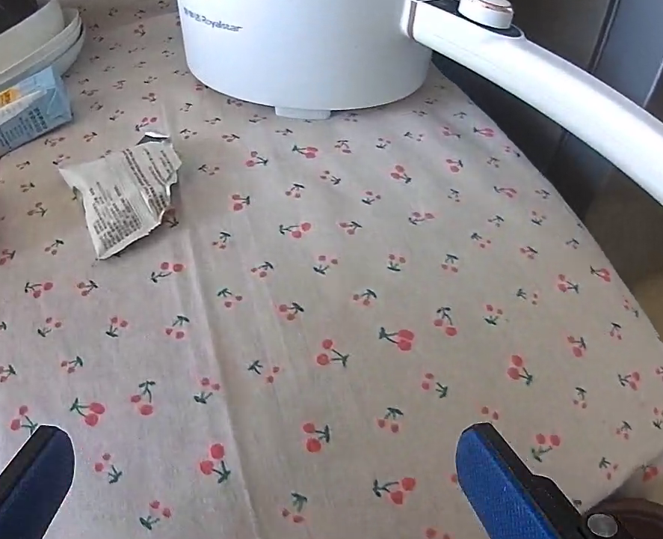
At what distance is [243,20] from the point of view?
0.27 m

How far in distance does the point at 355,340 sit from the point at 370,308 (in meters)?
0.02

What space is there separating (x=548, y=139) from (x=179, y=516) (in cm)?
46.8

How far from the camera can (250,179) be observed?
0.29 meters

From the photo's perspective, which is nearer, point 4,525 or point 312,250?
point 4,525

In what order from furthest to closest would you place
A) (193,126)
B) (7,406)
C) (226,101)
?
1. (226,101)
2. (193,126)
3. (7,406)

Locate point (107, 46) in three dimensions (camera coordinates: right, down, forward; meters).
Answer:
(-0.228, -0.242, 0.405)

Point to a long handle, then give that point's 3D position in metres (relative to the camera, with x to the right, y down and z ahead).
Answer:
[554,86], at (0.132, -0.106, 0.231)

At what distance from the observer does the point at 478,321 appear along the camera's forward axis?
0.23 meters

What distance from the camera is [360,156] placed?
0.31 m

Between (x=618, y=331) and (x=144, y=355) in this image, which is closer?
(x=144, y=355)

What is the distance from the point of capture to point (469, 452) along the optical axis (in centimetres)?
10.3

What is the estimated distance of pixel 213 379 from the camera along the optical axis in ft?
0.65

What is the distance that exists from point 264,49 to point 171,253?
155 millimetres

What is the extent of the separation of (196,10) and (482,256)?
25.6 centimetres

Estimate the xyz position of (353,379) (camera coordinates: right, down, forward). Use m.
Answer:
(0.011, 0.050, 0.208)

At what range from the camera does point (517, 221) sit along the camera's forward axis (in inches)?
11.22

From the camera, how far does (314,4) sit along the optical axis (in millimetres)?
258
